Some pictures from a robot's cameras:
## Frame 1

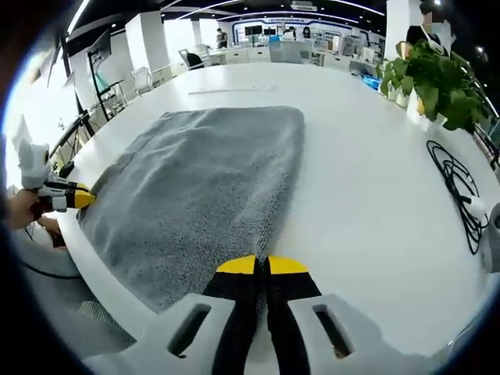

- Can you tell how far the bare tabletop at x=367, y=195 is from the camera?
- 170 mm
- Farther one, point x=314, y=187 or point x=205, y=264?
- Point x=314, y=187
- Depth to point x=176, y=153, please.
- 222 mm
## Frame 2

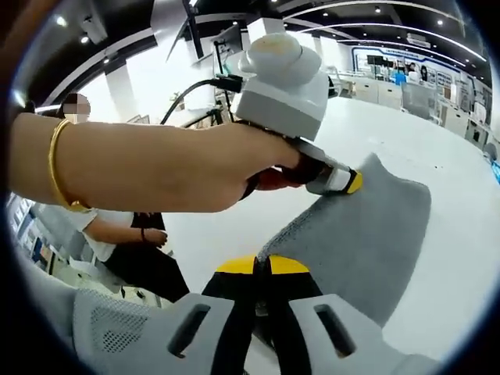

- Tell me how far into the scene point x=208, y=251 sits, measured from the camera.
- 250 mm
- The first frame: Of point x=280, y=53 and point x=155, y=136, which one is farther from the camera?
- Point x=280, y=53
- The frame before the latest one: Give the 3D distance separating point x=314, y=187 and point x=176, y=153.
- 198 mm
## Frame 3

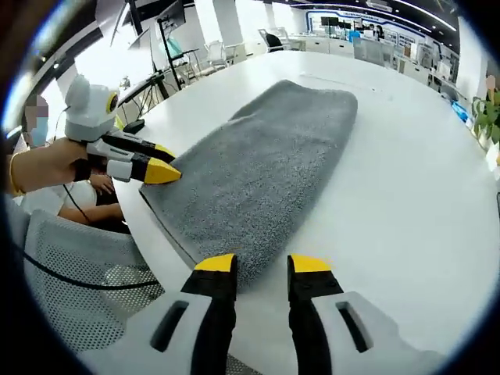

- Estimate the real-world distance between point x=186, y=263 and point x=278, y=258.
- 94 mm
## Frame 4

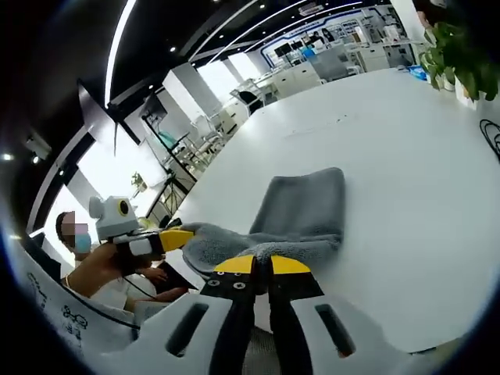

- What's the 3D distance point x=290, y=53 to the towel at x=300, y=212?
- 6328 mm
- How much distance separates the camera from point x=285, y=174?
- 444 mm
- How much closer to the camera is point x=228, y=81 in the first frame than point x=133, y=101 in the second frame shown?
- 2021 mm
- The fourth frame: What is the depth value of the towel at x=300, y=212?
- 311 mm
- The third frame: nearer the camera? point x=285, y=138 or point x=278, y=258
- Point x=278, y=258
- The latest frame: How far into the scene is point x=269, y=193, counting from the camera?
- 388 mm
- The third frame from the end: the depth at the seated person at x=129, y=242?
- 490 mm
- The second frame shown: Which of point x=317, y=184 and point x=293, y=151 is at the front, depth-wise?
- Point x=293, y=151
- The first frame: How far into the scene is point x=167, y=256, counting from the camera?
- 134 mm
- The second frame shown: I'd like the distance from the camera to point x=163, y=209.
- 93 mm
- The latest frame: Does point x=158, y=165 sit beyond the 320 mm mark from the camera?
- Yes
